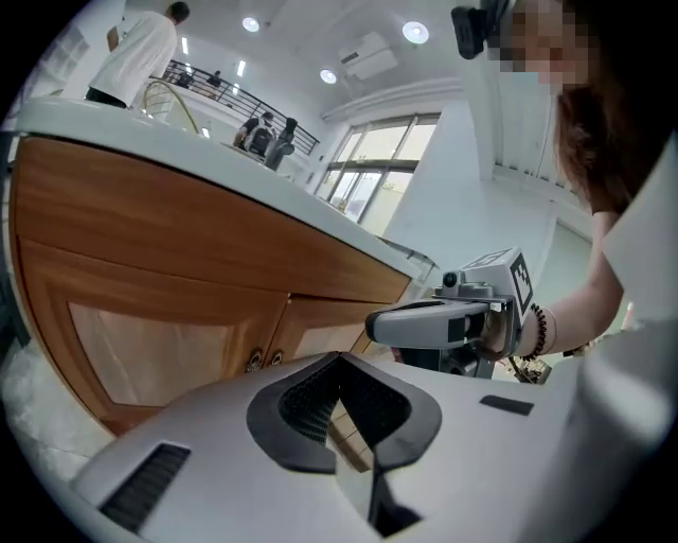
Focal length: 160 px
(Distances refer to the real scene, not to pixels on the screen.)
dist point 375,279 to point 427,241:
238.8 centimeters.
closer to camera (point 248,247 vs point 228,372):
Point 248,247.
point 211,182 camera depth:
8.0 centimeters.
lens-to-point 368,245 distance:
19.9 centimeters.
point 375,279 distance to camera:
25.3 centimeters.
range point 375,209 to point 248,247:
360.9 centimeters.
